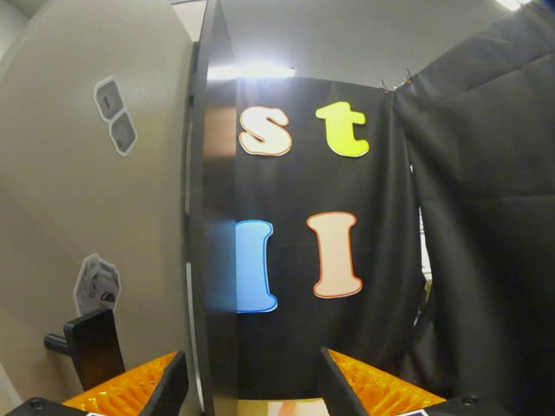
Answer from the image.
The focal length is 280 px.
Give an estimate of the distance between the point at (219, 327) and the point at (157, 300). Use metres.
0.19 m

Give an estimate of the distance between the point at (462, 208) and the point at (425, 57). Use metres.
0.80 m

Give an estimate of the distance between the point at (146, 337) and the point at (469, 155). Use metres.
0.82 m

